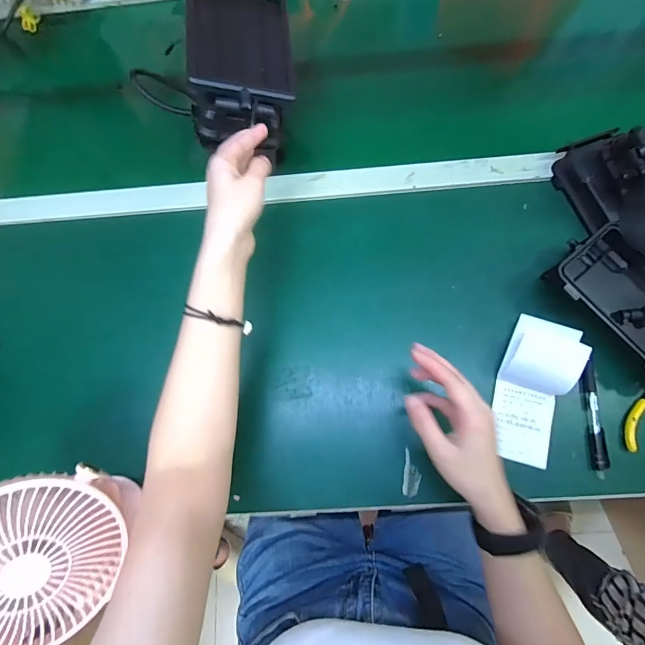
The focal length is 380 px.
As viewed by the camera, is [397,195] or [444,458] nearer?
[444,458]

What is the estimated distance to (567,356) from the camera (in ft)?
1.34

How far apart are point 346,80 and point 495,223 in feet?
2.28

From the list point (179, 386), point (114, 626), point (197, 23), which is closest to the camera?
point (114, 626)

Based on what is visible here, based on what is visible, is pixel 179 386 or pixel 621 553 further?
pixel 621 553

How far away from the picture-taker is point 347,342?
48.7 centimetres

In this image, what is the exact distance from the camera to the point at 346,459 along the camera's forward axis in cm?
43.5

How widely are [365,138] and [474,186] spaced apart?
24.37 inches

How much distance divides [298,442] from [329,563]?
0.20 m

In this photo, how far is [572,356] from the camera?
40.4 cm

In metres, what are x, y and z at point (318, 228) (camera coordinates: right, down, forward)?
(-0.005, -0.127, 0.521)

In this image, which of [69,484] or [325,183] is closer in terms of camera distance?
[69,484]

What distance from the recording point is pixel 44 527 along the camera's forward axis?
32.9 centimetres

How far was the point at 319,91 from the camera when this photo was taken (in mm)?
998

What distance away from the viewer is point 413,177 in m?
0.53

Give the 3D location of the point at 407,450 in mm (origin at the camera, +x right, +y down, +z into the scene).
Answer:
(98, 147, 430)

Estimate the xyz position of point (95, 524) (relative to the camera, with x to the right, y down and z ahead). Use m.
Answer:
(-0.208, 0.186, 0.351)

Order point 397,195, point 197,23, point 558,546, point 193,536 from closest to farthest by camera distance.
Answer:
point 193,536, point 197,23, point 397,195, point 558,546

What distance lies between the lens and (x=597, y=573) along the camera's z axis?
73.4 cm

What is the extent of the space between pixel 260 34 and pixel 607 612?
1070 millimetres

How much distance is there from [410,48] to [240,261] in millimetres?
851

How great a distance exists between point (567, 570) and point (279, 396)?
822mm

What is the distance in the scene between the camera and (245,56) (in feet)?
1.43
